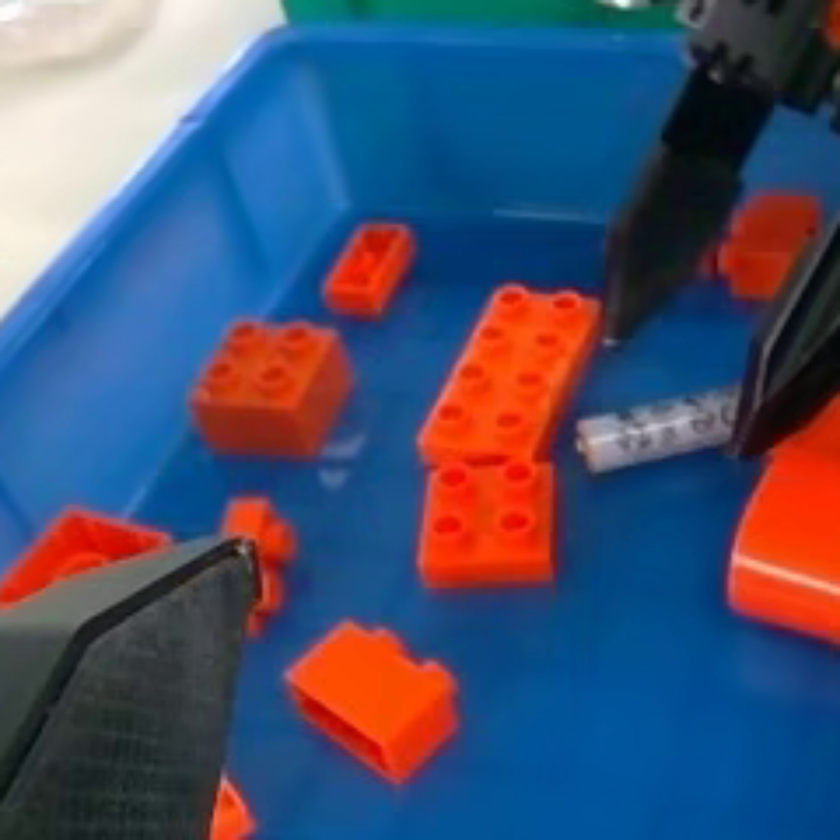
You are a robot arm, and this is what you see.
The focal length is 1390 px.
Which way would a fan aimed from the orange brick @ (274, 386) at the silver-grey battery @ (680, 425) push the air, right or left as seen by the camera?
right
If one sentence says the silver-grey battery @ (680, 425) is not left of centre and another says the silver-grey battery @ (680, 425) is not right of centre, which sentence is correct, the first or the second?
the first
